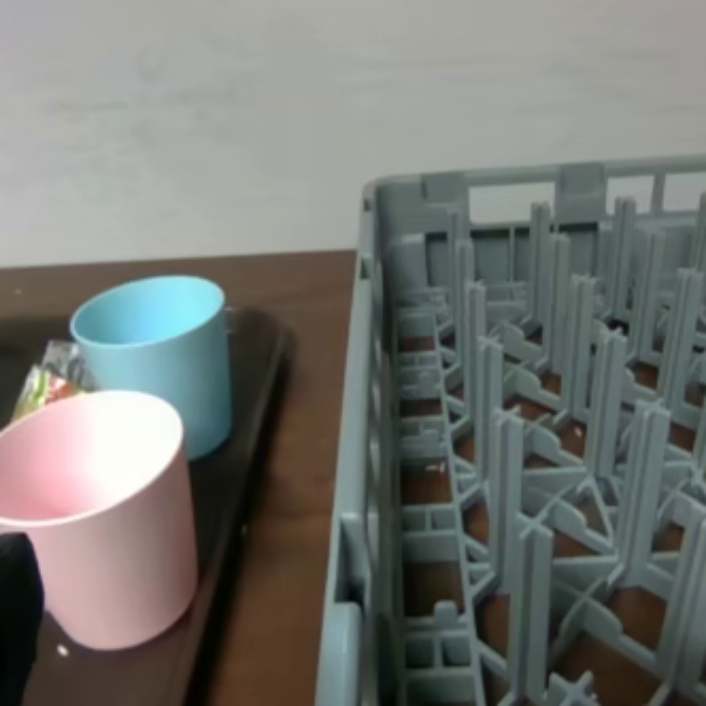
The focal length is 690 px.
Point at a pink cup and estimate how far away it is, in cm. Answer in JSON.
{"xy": [77, 479], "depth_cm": 29.0}
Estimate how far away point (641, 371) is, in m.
0.415
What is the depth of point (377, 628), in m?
0.206
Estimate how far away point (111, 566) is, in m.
0.245
